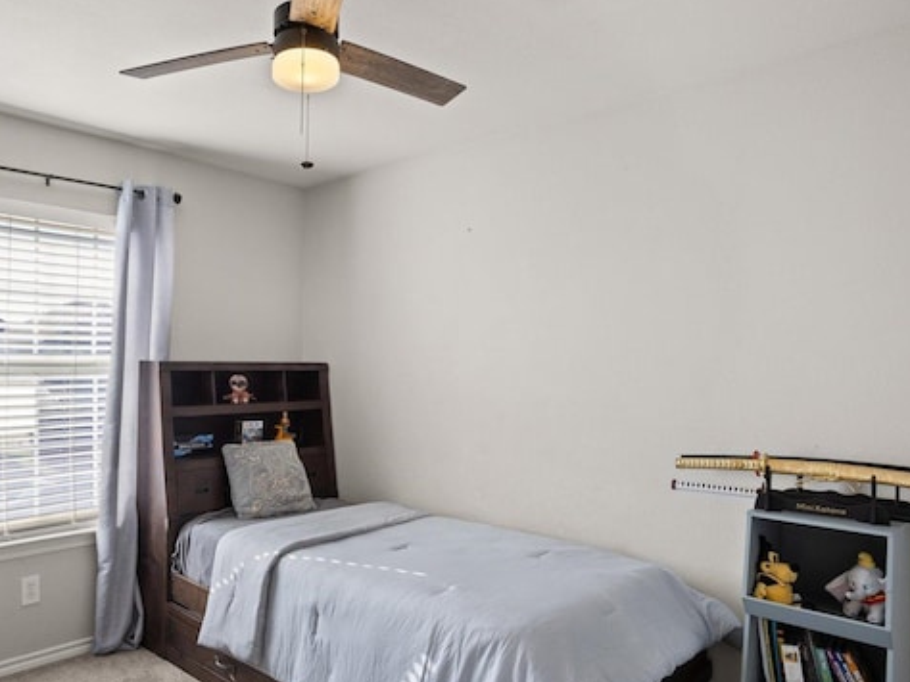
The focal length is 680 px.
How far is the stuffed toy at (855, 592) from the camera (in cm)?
203.7
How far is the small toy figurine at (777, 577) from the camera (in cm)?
214.6
